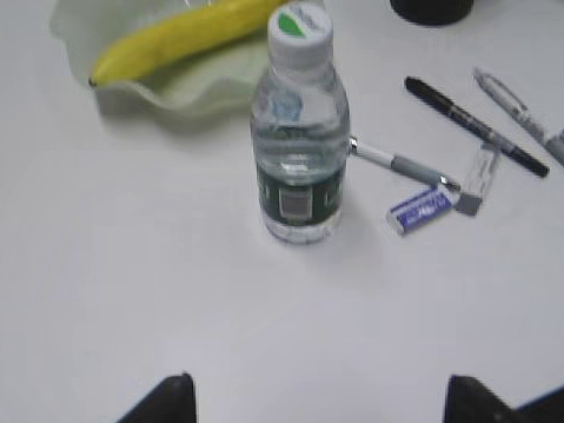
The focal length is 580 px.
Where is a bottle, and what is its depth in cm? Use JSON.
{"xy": [300, 108], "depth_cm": 30.5}
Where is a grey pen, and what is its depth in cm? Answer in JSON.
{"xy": [557, 146], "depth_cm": 44.5}
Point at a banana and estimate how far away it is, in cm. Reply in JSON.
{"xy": [191, 32], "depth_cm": 47.2}
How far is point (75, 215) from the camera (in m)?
0.427
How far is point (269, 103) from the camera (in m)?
0.309
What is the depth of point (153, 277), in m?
0.401
